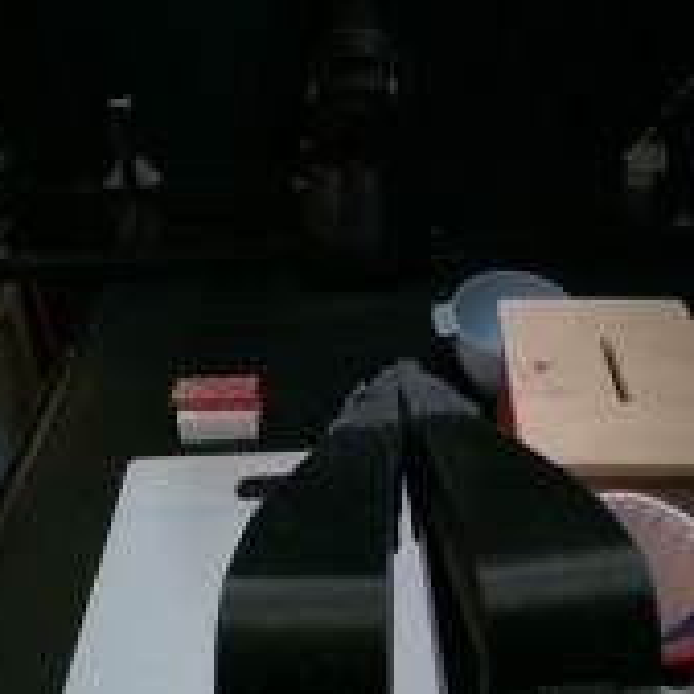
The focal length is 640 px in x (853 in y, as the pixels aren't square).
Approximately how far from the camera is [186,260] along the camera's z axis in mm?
795

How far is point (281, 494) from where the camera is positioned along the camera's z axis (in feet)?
0.293

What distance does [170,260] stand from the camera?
31.26 inches

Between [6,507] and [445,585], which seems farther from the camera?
[6,507]

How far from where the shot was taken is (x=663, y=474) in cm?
41.6

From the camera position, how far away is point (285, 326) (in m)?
0.716

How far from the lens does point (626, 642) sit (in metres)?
0.070

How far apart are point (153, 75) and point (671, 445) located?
0.716 metres

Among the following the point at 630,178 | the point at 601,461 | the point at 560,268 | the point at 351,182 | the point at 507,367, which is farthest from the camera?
the point at 630,178

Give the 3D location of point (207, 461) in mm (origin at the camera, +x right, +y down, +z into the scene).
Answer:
(-123, 76, 574)

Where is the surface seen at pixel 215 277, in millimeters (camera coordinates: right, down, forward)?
(-162, -65, 797)

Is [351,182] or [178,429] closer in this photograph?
[178,429]

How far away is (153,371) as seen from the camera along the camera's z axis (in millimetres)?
663

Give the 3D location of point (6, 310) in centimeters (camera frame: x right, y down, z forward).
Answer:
(-49.0, -4.0, 93.4)

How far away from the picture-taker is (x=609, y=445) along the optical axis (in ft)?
1.390

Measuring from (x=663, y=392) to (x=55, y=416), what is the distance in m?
0.533

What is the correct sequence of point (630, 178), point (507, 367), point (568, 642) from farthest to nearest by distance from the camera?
point (630, 178) > point (507, 367) > point (568, 642)

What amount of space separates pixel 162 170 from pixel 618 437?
0.695 meters

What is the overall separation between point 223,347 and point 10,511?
23.6 cm

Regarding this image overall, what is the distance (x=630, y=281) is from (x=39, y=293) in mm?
743

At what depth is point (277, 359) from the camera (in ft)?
2.209

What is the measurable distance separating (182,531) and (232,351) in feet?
0.656

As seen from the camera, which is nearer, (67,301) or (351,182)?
(351,182)
